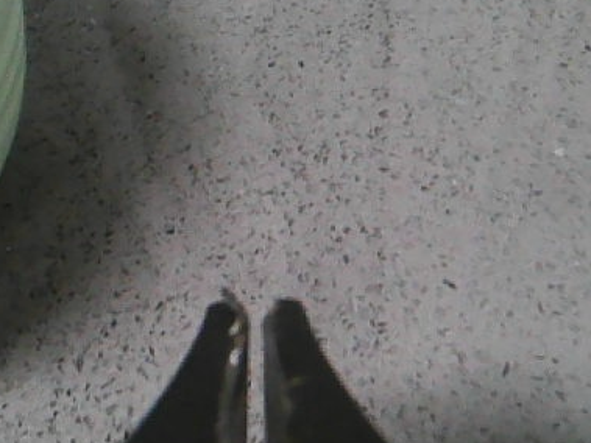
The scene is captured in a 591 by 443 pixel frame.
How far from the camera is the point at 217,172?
0.26 meters

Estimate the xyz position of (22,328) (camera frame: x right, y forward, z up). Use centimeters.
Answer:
(-8.3, 23.3, -3.2)

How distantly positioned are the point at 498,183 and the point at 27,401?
15.8cm

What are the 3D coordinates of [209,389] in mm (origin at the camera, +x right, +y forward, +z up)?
(-10, 89, -19)

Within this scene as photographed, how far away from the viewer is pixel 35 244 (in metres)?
0.25

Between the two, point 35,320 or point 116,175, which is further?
point 116,175

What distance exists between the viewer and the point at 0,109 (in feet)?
0.65

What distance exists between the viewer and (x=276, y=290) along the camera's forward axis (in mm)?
234

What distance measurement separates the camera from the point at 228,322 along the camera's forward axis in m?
0.11

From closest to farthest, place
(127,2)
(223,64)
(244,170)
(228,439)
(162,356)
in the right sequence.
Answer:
(228,439)
(162,356)
(244,170)
(223,64)
(127,2)

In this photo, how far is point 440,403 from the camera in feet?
0.70

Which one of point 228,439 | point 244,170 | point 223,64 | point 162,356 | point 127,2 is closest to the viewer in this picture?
point 228,439

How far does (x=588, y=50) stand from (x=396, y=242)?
0.355ft

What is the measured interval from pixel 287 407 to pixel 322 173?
0.18 metres

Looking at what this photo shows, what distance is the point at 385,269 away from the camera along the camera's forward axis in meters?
0.24

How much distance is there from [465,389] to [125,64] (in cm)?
17.4

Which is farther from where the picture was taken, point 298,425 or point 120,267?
point 120,267

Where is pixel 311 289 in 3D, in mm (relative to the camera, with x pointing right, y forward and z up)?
(5, 234, -20)

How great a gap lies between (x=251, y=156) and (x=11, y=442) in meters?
0.12

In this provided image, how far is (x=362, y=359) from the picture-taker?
22.0 cm

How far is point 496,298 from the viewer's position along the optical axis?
22.8 cm

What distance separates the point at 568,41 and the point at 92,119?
17.8cm

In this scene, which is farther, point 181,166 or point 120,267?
point 181,166
